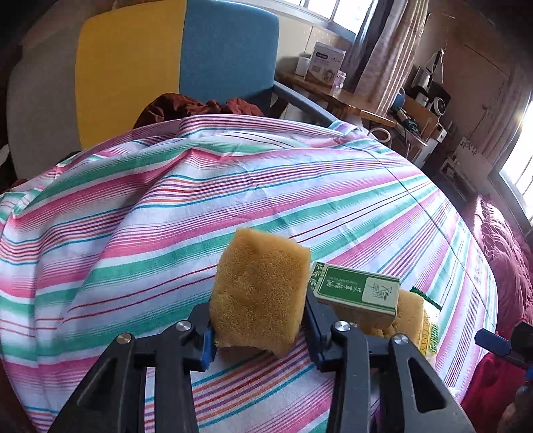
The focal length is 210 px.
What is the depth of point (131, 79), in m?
0.42
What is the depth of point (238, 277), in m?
0.09
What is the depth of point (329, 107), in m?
0.70
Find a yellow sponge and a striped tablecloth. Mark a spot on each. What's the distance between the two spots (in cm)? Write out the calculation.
Yellow sponge: at (260, 290), depth ≈ 8.4 cm
Striped tablecloth: at (233, 187), depth ≈ 22.6 cm
Offset across the image ≈ 8.2 cm
Depth offset = 22.6 - 8.4 = 14.2 cm
Total distance = √(offset across the image² + depth offset²) = √(8.2² + 14.2²) = 16.4 cm
